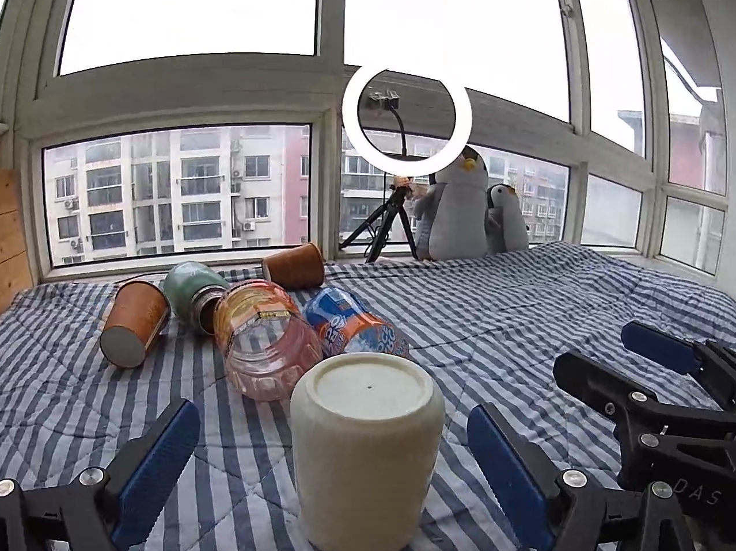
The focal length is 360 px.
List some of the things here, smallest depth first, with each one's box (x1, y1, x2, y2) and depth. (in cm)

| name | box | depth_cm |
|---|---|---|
| clear pink plastic jar | [214, 280, 323, 401] | 27.3 |
| brown paper cup | [100, 280, 170, 368] | 33.4 |
| green jar | [163, 261, 229, 335] | 38.8 |
| brown paper cup | [262, 243, 325, 289] | 54.3 |
| black tripod | [339, 185, 418, 263] | 71.7 |
| penguin plush toy | [413, 146, 490, 261] | 77.0 |
| penguin plush toy | [485, 185, 529, 254] | 83.4 |

